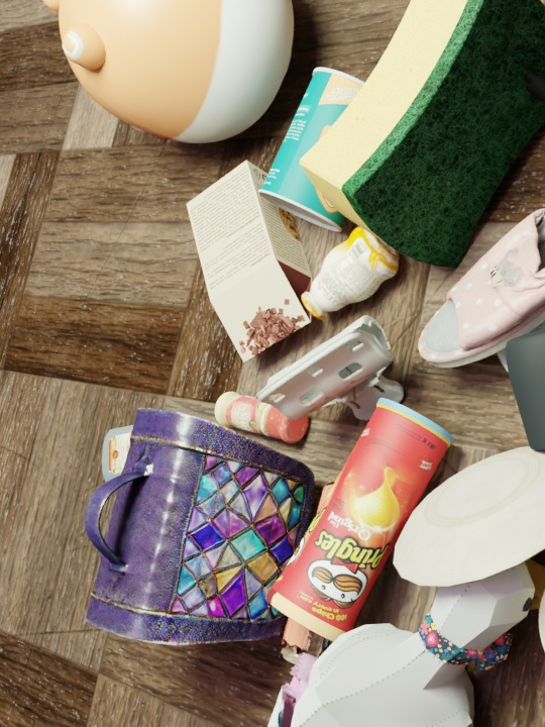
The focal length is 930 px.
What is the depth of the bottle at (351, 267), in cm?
97.1
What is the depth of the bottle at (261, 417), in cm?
100.7
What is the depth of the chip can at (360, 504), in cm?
86.0
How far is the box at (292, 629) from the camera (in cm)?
91.8
